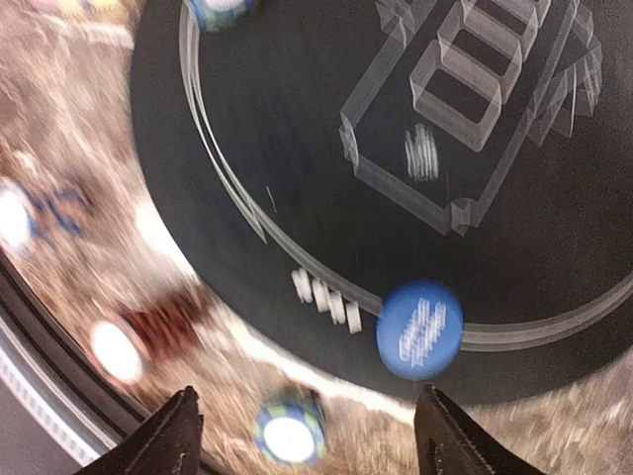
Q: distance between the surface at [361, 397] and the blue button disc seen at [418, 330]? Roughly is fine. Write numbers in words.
Five centimetres.

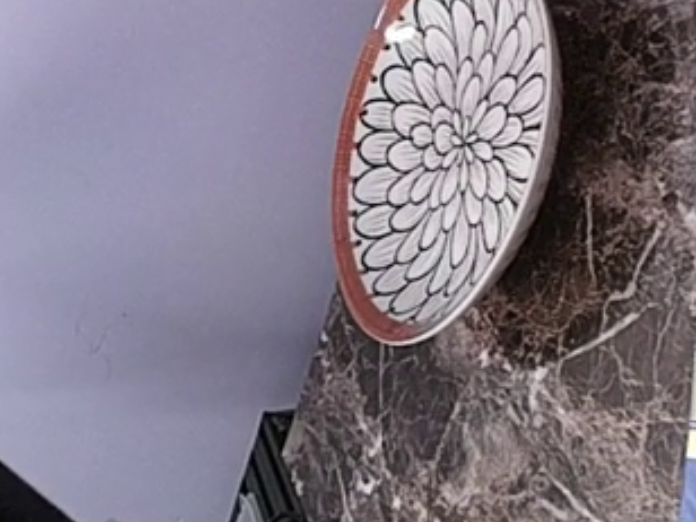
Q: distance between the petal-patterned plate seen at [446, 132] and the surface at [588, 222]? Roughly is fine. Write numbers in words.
Twelve centimetres.

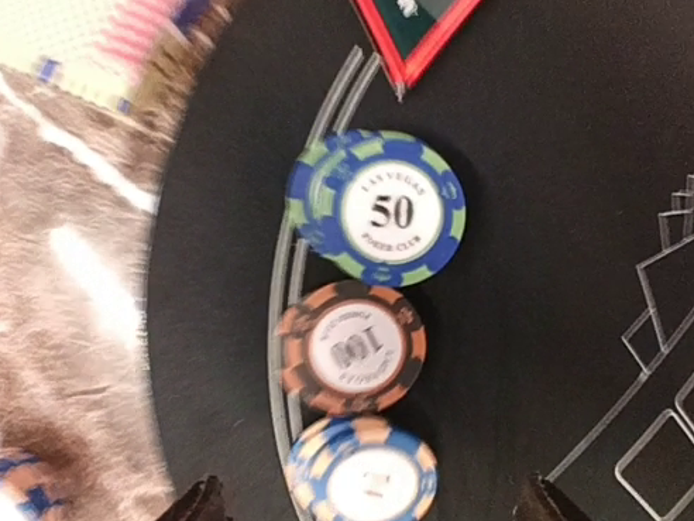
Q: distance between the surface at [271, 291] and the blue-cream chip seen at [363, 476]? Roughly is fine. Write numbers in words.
Six centimetres.

